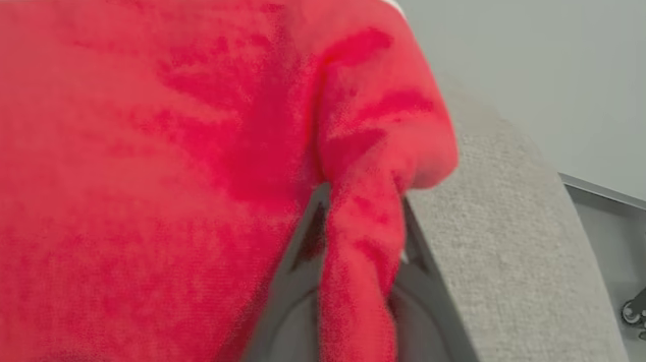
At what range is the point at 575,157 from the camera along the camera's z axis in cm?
68.9

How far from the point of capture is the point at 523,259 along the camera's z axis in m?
0.193

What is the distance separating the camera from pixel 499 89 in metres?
0.572

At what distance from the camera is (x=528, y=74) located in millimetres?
553

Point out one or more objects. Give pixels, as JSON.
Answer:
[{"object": "red garment", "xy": [20, 216]}]

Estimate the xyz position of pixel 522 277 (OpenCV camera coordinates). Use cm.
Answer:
(7.7, 3.7, 18.8)

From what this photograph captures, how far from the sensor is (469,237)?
189 millimetres

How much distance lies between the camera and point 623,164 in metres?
0.689

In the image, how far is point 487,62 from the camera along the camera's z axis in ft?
1.762

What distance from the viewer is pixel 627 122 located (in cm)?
61.1
